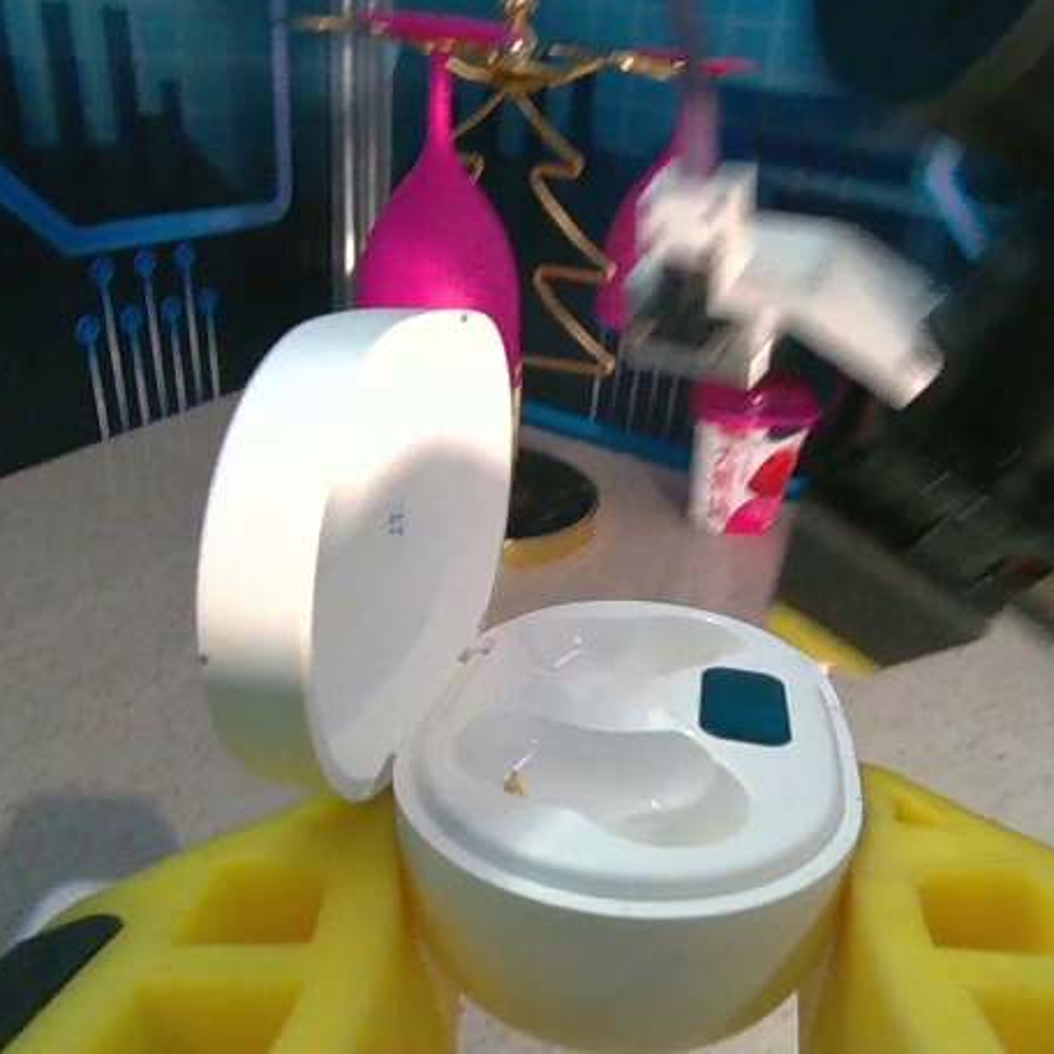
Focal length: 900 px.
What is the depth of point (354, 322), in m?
0.070
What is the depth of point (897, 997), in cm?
5.4
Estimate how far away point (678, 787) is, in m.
0.070
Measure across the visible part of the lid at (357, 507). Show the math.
True span ~ 3.7 cm
Opposite edges: (307, 791), (392, 309)
Apparent span = sqrt((392 - 307)**2 + (791 - 309)**2) = 489 px
